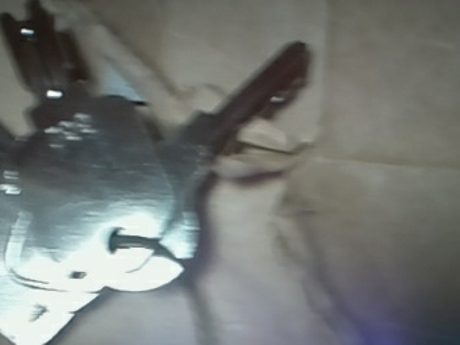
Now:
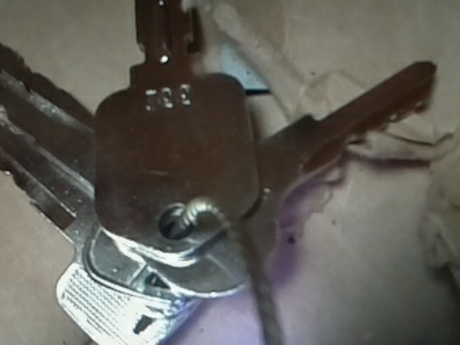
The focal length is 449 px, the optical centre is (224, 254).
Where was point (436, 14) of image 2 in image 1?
[301, 30]
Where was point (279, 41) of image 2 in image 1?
[155, 56]
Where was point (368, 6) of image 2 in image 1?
[240, 23]
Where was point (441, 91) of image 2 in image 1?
[300, 103]
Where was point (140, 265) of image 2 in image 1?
moved
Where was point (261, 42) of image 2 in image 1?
[137, 60]
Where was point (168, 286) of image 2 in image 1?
moved
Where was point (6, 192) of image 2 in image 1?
out of view
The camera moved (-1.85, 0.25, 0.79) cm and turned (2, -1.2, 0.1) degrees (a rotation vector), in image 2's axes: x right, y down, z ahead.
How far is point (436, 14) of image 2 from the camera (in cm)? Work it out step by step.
Same point in image 1: (301, 30)
Lens distortion: too large to triangulate
Depth by eye ≈ 6.7 cm
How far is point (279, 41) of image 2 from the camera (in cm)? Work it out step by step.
Same point in image 1: (155, 56)
Lens distortion: small
With the camera's turn undone = (155, 56) rotated by (-2, 1.2, -0.1) degrees = (165, 75)
Parallax in x = 165 - 279 = -114 px
Pixels from centre = 165 - 224 = -59 px
Depth = (focal length × move right - pixels from centre × move ahead) / parallax = (449 × (-1.85) - (-59) × 0.79) / (-114) = (-830.65 - (-46.61)) / (-114) = -784.04 / (-114) = 6.9 cm
